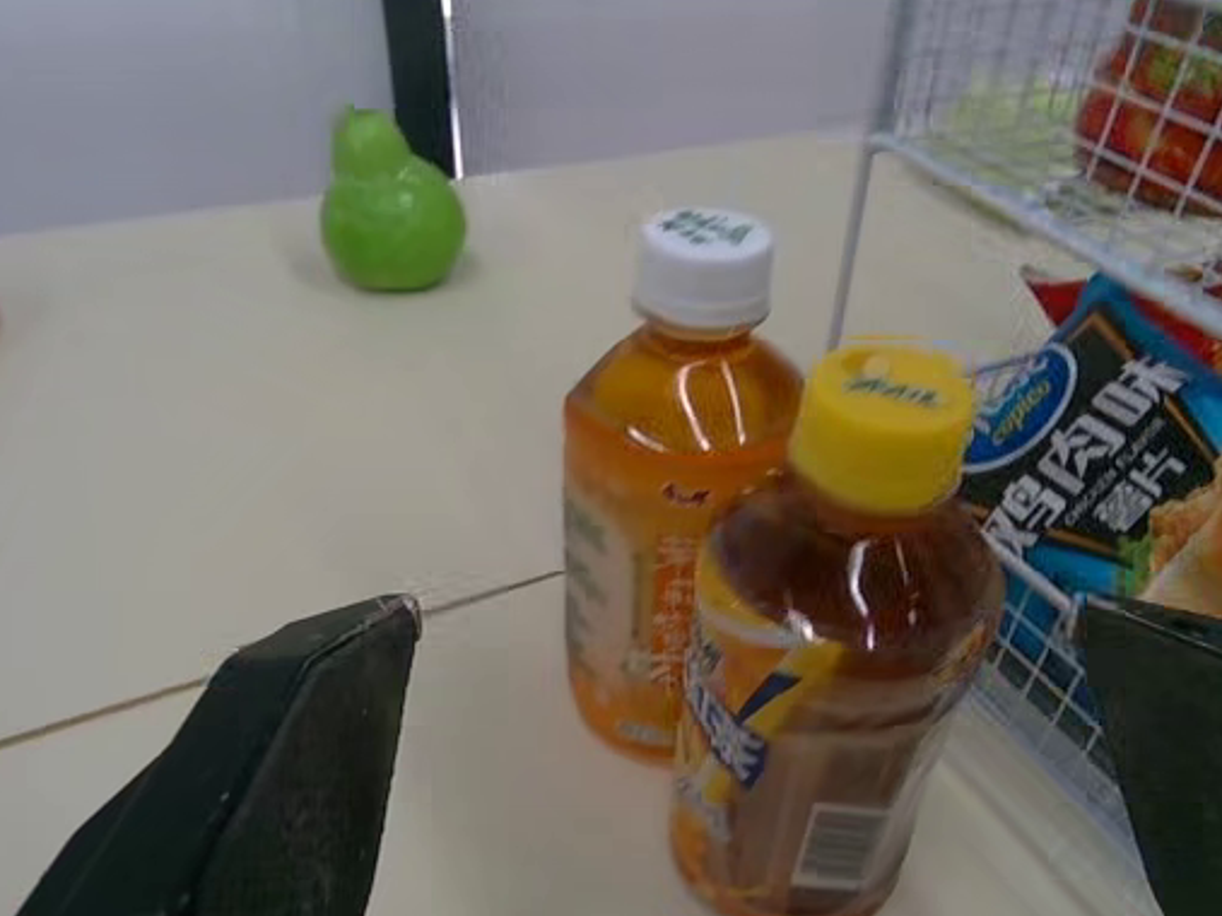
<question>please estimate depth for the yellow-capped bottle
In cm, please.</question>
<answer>17.5 cm from the camera.</answer>
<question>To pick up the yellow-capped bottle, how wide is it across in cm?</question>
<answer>Maybe 5.7 cm.</answer>
